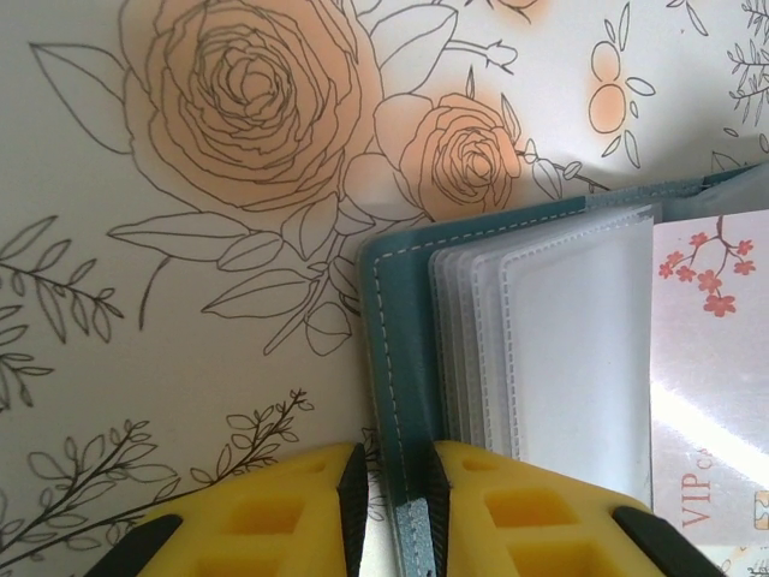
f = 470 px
Operator: How much should the claw move across and up or down to aim at the pale card at 709,385? Roughly is fine.
Robot: 74 mm right; 4 mm up.
Operator: Determine if the end effector, advanced 8.9 mm along its pointing direction, would still be short of the pale card at 709,385. True or false?
Robot: True.
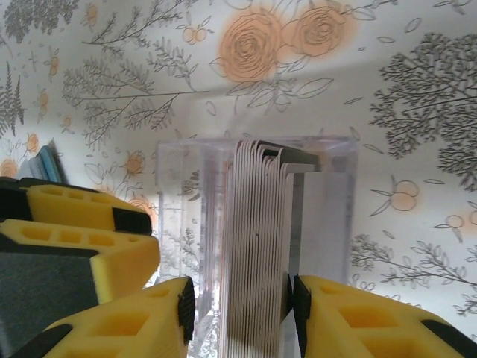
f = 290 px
Operator: How much should the claw move across and up or down to aim at the upright cards at 253,247? Roughly is fine.
Robot: 3 mm right; 14 mm up.
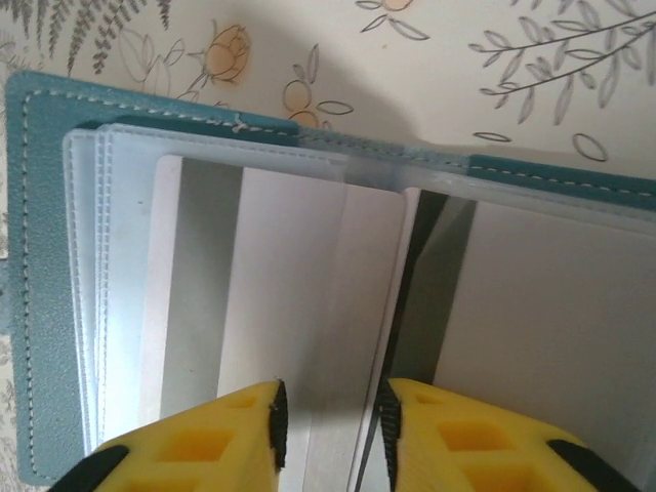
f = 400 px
Operator: How much should the claw move across and up or down to aim at the card holder at 41,256? Roughly is fine.
Robot: 68 mm left; 30 mm up.
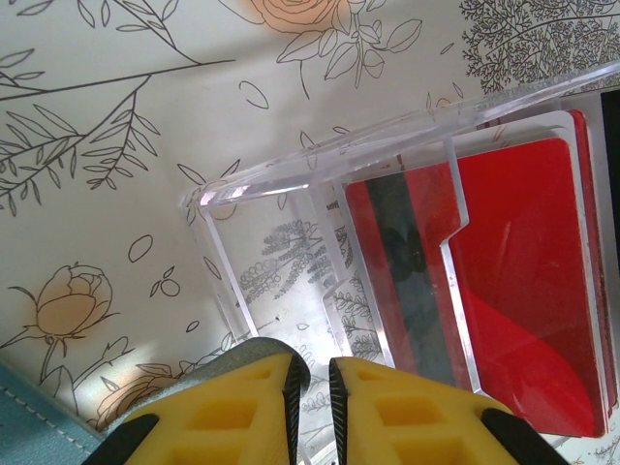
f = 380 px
Operator: How much should the claw move across and up or down to aim at the bright red card at 523,263? Roughly is fine.
Robot: 52 mm right; 23 mm up.
